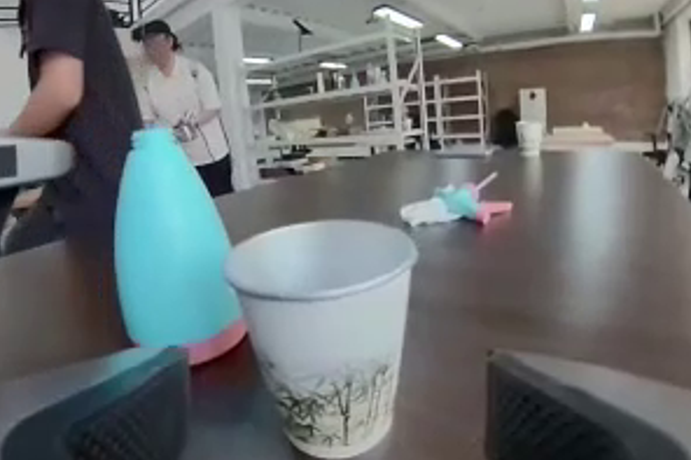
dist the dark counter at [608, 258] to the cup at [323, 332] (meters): 0.302
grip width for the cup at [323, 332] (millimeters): 57
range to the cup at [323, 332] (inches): 4.4
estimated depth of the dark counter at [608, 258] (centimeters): 27.1
